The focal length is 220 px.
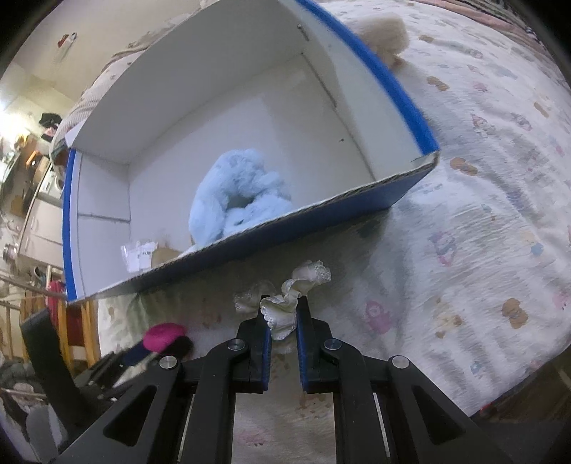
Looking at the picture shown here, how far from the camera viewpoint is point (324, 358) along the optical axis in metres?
0.073

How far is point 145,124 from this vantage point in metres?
0.226

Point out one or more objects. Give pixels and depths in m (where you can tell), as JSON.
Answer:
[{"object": "box", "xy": [321, 211]}, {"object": "patterned bedspread", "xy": [481, 213]}, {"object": "duck", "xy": [164, 336], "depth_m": 0.181}, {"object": "fluffy light-blue soft toy", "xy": [235, 192], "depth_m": 0.167}, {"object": "cream lace scrunchie", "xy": [285, 306]}]

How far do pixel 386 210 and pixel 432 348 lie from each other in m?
0.114

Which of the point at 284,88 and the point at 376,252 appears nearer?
the point at 376,252

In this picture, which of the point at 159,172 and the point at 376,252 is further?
the point at 159,172

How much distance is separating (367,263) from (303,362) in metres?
0.106

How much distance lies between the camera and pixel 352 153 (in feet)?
0.580

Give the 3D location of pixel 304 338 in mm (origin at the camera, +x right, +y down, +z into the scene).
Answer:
(8, 36, 82)

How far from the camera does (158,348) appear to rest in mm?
170

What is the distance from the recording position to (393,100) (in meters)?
0.065

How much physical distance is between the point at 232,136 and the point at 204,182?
9.3 centimetres

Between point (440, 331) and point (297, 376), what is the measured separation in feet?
0.377

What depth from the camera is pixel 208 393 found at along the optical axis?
52mm

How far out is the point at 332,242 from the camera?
17.2 cm

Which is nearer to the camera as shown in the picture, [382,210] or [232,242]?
[232,242]

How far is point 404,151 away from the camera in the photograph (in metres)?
0.079

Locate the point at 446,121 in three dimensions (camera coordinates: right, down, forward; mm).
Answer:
(163, -127, 148)
